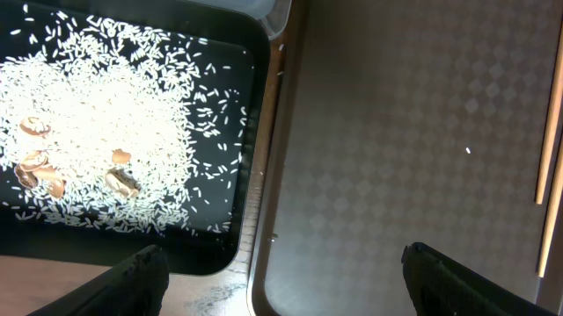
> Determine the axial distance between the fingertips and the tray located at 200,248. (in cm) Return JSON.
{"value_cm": 10.8}
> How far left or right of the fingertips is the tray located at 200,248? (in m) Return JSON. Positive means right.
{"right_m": -0.069}
